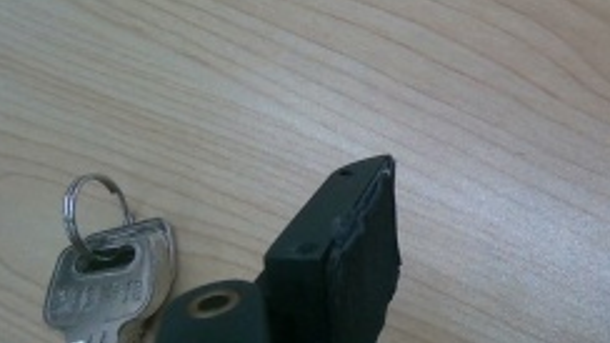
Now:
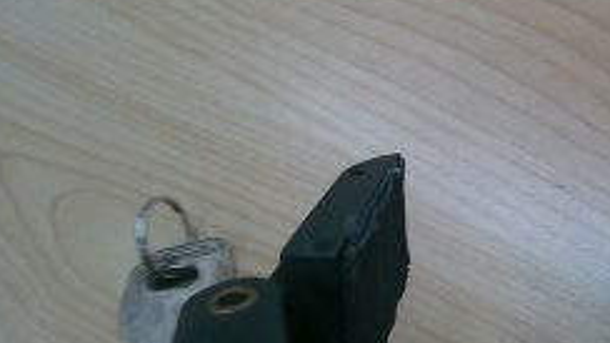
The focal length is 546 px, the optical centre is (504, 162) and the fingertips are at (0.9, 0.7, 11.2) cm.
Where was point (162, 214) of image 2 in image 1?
[95, 195]
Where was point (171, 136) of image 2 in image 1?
[107, 115]
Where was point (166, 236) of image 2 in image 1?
[100, 217]
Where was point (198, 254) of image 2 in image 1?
[136, 235]
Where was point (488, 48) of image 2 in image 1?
[444, 20]
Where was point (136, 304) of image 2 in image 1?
[64, 288]
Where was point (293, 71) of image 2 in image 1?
[241, 47]
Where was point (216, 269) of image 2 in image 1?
[156, 249]
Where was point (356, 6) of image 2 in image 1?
out of view
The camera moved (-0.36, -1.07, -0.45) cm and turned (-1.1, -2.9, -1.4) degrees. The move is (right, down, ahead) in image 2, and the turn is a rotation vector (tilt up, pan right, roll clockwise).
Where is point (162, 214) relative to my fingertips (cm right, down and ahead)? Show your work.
Match in image 1: (95, 195)
Lens distortion: small
Corrected for the turn = (95, 195) rotated by (1.1, 2.9, 1.4) degrees = (136, 174)
Parallax in y = 174 - 214 = -40 px
Pixels from centre = 174 - 162 = 12 px
Depth = (focal length × move down - pixels from centre × move ahead) / parallax = (546 × (-1.07) - 12 × (-0.45)) / (-40) = (-584.22 - (-5.4)) / (-40) = -578.82 / (-40) = 14.5 cm
Right of the camera = (x - centre x) × depth / focal length = (162 - 504) × 14.5 / 546 = -9.1 cm
Down from the camera = (y - centre y) × depth / focal length = (214 - 162) × 14.5 / 546 = 1.4 cm
From the fingertips = (right, down, depth) - fingertips = (-9.1, 1.4, 14.5) - (0.9, 0.7, 11.2) = (-10.0, 0.7, 3.3) cm
Would closing now pinch that exact spot? no
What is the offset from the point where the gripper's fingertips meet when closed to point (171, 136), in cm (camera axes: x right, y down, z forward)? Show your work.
Match in image 1: (107, 115)
Lens distortion: small
Corrected for the turn = (107, 115) rotated by (1.1, 2.9, 1.4) degrees = (148, 97)
Parallax in y = 97 - 136 = -39 px
Pixels from centre = 97 - 162 = -65 px
Depth = (focal length × move down - pixels from centre × move ahead) / parallax = (546 × (-1.07) - (-65) × (-0.45)) / (-39) = (-584.22 - 29.25) / (-39) = -613.47 / (-39) = 15.7 cm
Right of the camera = (x - centre x) × depth / focal length = (171 - 504) × 15.7 / 546 = -9.6 cm
Down from the camera = (y - centre y) × depth / focal length = (136 - 162) × 15.7 / 546 = -0.7 cm
From the fingertips = (right, down, depth) - fingertips = (-9.6, -0.7, 15.7) - (0.9, 0.7, 11.2) = (-10.5, -1.4, 4.5) cm
Would closing now pinch that exact spot? no
